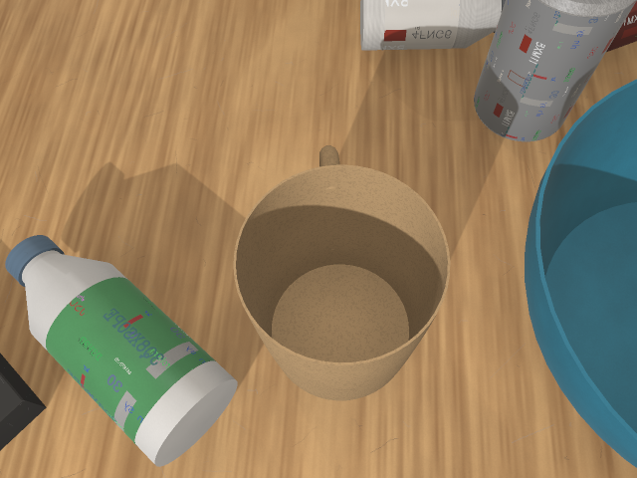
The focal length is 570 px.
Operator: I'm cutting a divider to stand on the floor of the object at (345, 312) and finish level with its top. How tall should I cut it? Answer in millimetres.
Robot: 111 millimeters
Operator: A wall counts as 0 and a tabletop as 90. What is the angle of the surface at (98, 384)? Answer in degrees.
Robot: 46 degrees
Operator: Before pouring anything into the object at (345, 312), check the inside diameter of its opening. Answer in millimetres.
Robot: 92 millimeters
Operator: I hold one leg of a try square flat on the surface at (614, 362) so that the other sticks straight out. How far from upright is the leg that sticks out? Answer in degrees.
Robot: 0 degrees
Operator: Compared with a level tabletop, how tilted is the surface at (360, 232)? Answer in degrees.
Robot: 88 degrees
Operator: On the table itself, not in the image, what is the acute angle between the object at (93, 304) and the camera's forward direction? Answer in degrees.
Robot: 45 degrees
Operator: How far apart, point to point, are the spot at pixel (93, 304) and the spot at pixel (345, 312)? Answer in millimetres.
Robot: 146 millimeters
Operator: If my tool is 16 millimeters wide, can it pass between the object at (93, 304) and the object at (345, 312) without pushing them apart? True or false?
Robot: true
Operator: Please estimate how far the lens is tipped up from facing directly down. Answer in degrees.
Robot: 25 degrees
